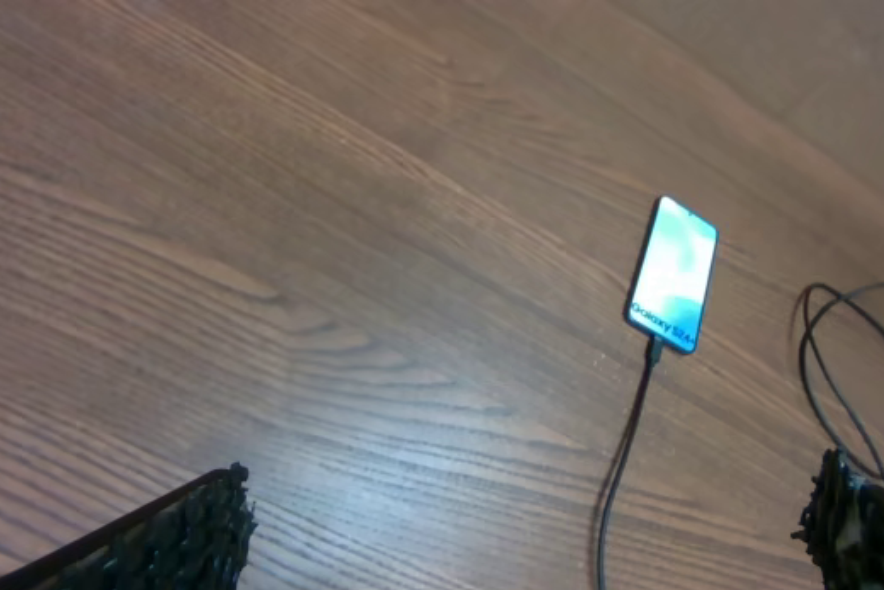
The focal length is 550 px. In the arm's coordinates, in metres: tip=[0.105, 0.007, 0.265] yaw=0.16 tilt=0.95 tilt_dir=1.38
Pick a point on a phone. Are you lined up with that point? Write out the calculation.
Phone: at (668, 296)
Spot straight below the gripper: (304, 533)
Error right in the image ≈ 0.288 m
Error up in the image ≈ 0.210 m
Image right, in the arm's axes = (cos(yaw), sin(yaw)) = (cos(0.16), sin(0.16)) = (0.987, 0.159)
Image up, in the arm's axes = (-sin(yaw), cos(yaw)) = (-0.159, 0.987)
Move = error right · image right + error up · image up = 0.288 · (0.987, 0.159) + 0.210 · (-0.159, 0.987) = (0.251, 0.253) m
New position = tip + move = (0.105, 0.007) + (0.251, 0.253) = (0.356, 0.260) m
Length of the move = √(0.251² + 0.253²) = 0.356 m
Lined up (within 0.02 m)? 0.356 ≥ 0.02, so no
